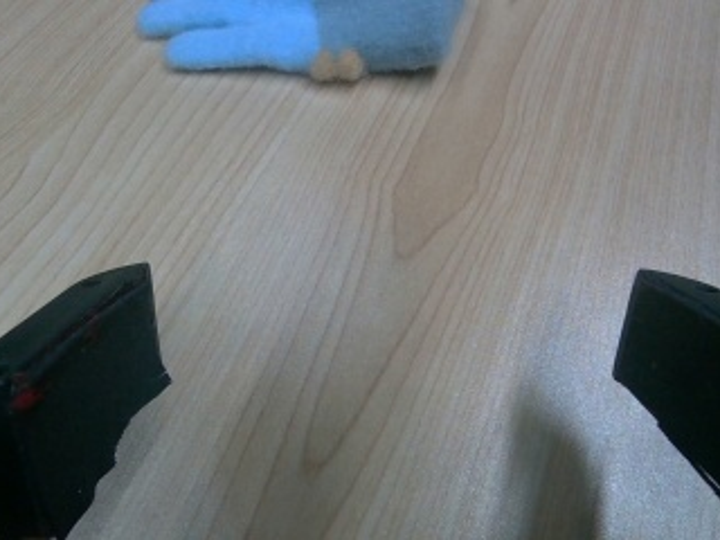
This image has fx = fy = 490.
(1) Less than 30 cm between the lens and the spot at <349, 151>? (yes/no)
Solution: Yes.
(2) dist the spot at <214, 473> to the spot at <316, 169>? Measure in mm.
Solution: 90 mm.
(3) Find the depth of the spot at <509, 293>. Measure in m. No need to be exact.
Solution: 0.13 m.
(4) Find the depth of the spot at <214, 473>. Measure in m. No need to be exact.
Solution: 0.11 m.
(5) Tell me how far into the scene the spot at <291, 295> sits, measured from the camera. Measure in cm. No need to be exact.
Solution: 13 cm.
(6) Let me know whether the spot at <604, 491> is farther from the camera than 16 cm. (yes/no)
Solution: No.
